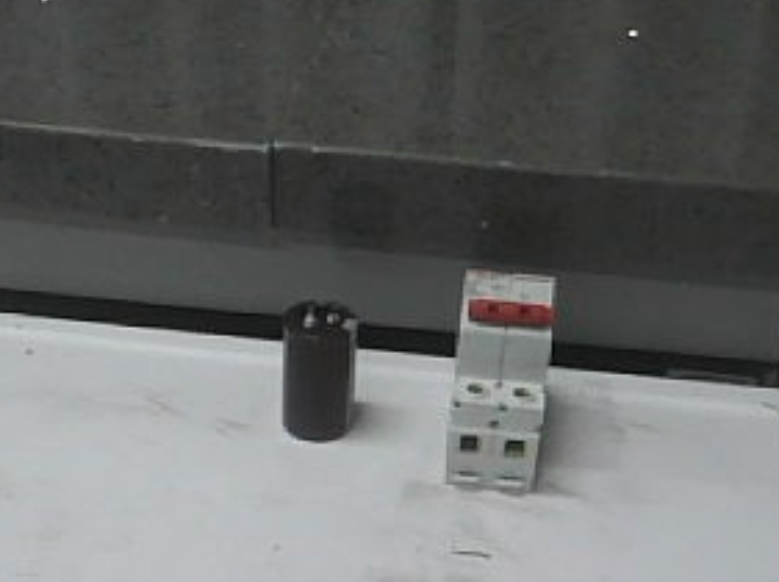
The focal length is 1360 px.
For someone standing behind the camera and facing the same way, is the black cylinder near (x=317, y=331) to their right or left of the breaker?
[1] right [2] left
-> 2
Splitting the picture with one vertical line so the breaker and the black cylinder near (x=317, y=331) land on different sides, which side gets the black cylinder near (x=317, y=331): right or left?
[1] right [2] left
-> 2
